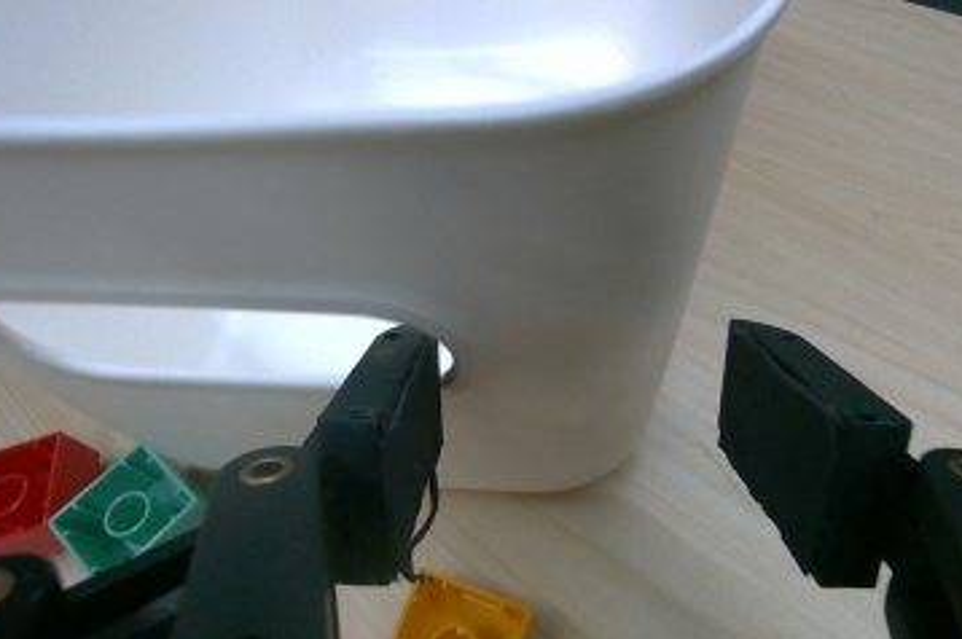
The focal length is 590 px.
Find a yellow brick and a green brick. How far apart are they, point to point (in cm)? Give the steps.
Yellow brick: pixel (466, 613), depth ≈ 15.3 cm
Green brick: pixel (124, 508), depth ≈ 17.2 cm
Gap across the image ≈ 10.6 cm
Depth gap = 17.2 - 15.3 = 1.9 cm
Total distance = √(gap across the image² + depth gap²) = √(10.6² + 1.9²) = 10.8 cm
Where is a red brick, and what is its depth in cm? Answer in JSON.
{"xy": [25, 476], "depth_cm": 17.9}
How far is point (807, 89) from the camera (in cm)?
28.7
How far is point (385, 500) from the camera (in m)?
0.071
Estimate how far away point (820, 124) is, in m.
0.273
